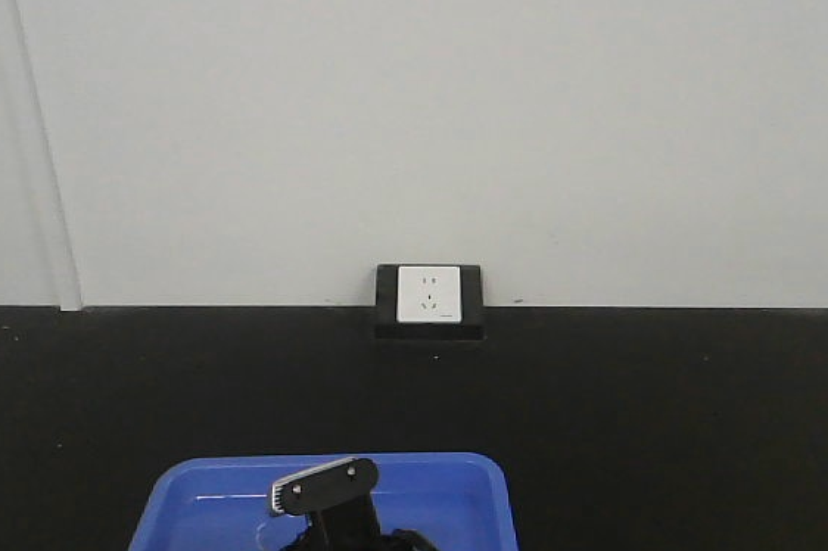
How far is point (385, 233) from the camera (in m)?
1.005
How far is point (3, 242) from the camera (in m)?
1.009
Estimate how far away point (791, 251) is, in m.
1.018
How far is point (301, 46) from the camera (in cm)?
90.0
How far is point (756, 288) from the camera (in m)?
1.050
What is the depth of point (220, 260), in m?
1.019
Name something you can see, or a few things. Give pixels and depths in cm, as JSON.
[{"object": "black socket mounting box", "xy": [413, 302], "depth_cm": 97.2}]
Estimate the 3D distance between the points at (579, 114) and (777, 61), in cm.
25.1
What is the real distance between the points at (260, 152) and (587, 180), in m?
0.435
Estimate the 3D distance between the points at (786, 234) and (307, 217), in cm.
66.7
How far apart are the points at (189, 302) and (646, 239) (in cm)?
65.8
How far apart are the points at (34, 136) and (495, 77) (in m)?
0.595
